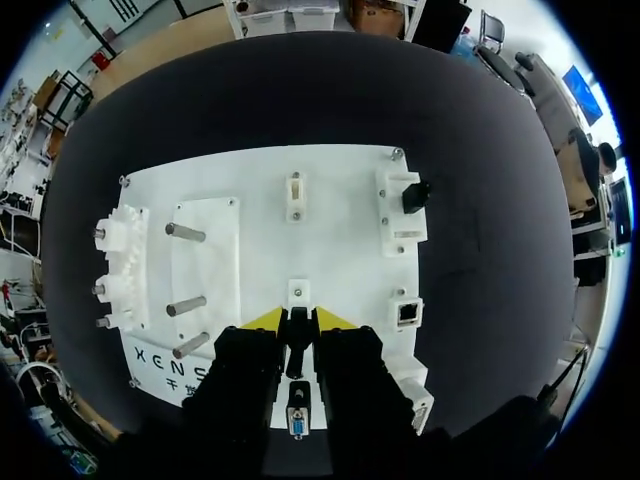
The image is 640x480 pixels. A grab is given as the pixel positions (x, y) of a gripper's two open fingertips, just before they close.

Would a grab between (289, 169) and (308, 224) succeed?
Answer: Yes

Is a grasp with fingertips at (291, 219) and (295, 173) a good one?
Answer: Yes

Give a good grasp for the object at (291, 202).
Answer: [[273, 195], [321, 199]]

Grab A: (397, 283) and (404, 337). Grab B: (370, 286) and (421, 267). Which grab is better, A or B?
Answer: A

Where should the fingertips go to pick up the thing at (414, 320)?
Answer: [[374, 318], [425, 303]]

